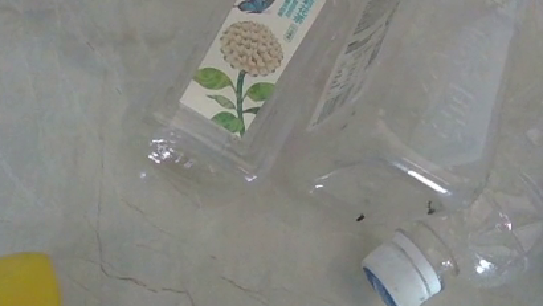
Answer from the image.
[request] Estimate the left/right move needed to align the gripper with the flower-label bottle. Give it in metres. Reply in plain English.
[reply] That's 0.021 metres left.
[request] How far ahead of the fingertips, along the approach axis, is the flower-label bottle in metres? Reply in plain English.
[reply] That'd be 0.111 metres.
